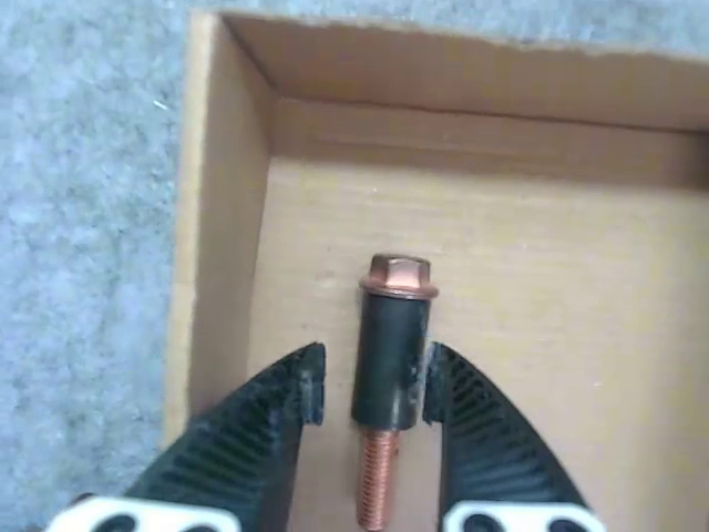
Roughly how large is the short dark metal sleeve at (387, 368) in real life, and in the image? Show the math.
True size ≈ 3.4 cm
Edges: (381, 429), (396, 298)
Size in pixels = √((396 - 381)² + (429 - 298)²) = 132 px
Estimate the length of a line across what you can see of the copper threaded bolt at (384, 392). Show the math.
True size ≈ 1.6 cm
Edges: (354, 391), (416, 395)
Size in pixels = √((416 - 354)² + (395 - 391)²) = 62 px
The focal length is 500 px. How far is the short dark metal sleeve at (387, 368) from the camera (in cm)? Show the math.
Depth = focal length × true size / size in pixels = 500 × 3.4 / 132 = 12.9 cm
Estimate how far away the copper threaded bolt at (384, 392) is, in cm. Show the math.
Depth = focal length × true size / size in pixels = 500 × 1.6 / 62 = 12.9 cm
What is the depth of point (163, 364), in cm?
14.2
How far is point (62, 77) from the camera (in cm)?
13.6
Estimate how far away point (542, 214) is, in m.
0.143
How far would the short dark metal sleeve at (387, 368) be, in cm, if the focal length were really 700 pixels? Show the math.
Depth = focal length × true size / size in pixels = 700 × 3.4 / 132 = 18.0 cm
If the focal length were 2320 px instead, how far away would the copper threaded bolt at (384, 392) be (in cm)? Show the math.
Depth = focal length × true size / size in pixels = 2320 × 1.6 / 62 = 59.9 cm
